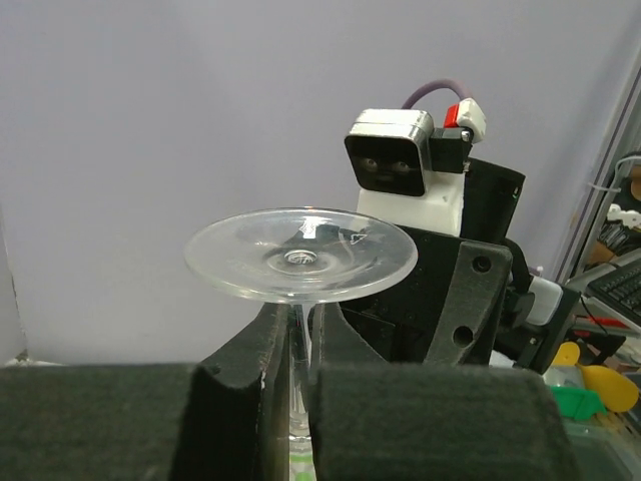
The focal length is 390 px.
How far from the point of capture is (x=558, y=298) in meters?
0.47

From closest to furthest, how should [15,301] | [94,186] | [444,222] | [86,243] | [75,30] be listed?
[444,222]
[75,30]
[94,186]
[86,243]
[15,301]

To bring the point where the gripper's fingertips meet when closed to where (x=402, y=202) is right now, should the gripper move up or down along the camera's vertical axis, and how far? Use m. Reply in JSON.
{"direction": "up", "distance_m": 0.042}

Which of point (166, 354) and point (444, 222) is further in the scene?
point (166, 354)

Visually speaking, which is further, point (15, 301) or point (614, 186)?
point (15, 301)

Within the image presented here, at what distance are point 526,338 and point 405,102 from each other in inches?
14.91

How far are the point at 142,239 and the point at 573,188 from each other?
76.2 cm

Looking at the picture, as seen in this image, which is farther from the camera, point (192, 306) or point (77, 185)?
point (192, 306)

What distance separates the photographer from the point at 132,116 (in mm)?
635

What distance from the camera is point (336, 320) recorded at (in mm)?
108

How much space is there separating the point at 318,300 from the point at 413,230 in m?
0.10

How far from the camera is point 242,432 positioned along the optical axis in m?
0.05

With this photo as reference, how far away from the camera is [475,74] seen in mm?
582

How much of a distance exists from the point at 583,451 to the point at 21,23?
48.69 inches

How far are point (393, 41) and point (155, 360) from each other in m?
0.76

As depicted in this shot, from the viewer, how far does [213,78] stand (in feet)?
1.98

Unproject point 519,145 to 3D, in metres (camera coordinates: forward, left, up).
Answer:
(0.624, -0.313, 0.159)

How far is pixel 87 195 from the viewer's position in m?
0.70

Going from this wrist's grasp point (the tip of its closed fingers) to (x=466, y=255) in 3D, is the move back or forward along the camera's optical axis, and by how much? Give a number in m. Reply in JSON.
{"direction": "forward", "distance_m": 0.027}

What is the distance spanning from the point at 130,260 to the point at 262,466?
2.511ft

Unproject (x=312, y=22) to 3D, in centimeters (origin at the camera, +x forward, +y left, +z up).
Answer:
(56.2, 1.6, 32.2)

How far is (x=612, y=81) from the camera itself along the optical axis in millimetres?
581

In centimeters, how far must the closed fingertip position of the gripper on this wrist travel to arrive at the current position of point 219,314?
67.5

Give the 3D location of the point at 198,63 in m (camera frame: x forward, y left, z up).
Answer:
(0.595, 0.191, 0.277)

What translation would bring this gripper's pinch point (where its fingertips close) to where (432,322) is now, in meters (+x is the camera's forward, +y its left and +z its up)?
(0.039, -0.059, -0.018)

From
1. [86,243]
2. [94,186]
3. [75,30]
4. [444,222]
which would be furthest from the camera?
[86,243]

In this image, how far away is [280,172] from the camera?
0.66 metres
